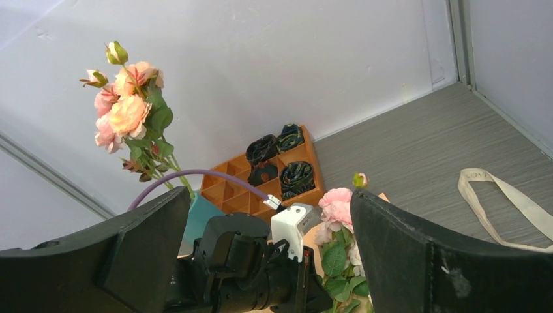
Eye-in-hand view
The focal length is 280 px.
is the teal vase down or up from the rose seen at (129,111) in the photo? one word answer down
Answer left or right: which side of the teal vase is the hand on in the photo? right
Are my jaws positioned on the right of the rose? Yes
